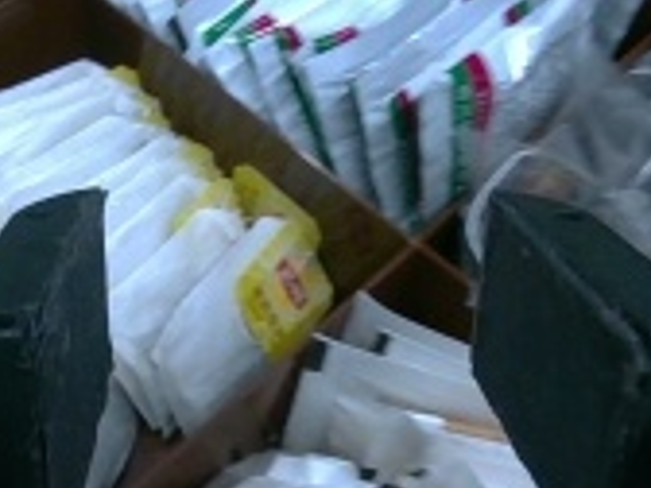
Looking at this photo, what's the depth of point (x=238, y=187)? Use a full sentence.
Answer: The depth at point (x=238, y=187) is 23.7 centimeters.
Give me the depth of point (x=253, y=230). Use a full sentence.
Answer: By my estimate, point (x=253, y=230) is 22.0 centimeters from the camera.
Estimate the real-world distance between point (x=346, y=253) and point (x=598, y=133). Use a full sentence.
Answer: Point (x=598, y=133) lies at a distance from point (x=346, y=253) of about 7.1 centimeters.
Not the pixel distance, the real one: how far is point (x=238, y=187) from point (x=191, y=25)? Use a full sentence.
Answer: The distance from point (x=238, y=187) to point (x=191, y=25) is 4.7 centimeters.
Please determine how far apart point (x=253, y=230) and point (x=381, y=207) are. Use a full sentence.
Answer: Going straight from point (x=253, y=230) to point (x=381, y=207) covers 3.6 centimeters.
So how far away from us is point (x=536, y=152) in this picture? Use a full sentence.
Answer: The camera sees point (x=536, y=152) at a depth of 19.8 centimeters.
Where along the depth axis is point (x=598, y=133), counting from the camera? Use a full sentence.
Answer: The distance from the camera to point (x=598, y=133) is 22.4 centimeters.
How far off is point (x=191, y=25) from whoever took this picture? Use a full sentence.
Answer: Relative to the camera, point (x=191, y=25) sits at a depth of 23.3 centimeters.
